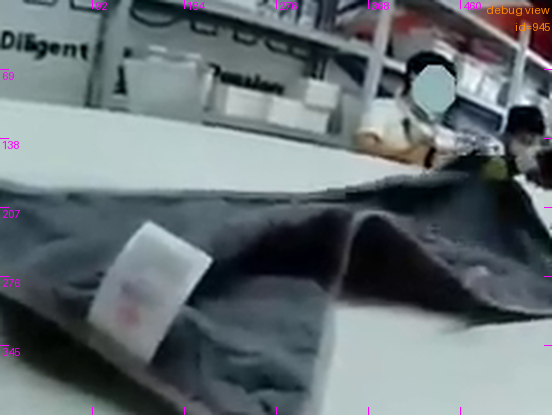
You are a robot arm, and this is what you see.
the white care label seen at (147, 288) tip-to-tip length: 46 mm
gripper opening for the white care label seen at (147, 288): 30 mm
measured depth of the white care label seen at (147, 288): 175 mm
